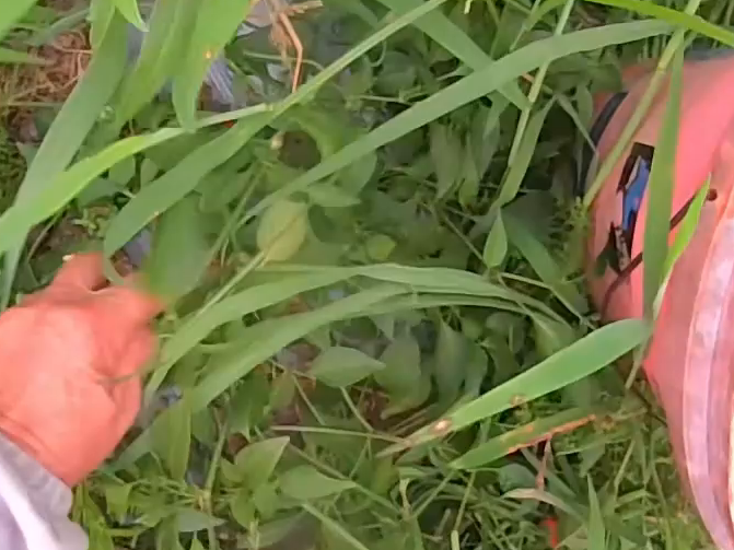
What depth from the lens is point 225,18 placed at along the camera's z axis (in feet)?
0.536

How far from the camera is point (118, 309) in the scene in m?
0.269

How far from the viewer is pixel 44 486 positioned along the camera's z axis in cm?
23.6

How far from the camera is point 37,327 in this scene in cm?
25.6

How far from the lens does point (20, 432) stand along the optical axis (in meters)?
0.239

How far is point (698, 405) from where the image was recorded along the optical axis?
0.256m

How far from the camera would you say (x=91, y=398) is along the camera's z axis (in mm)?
255

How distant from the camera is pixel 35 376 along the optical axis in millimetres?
248
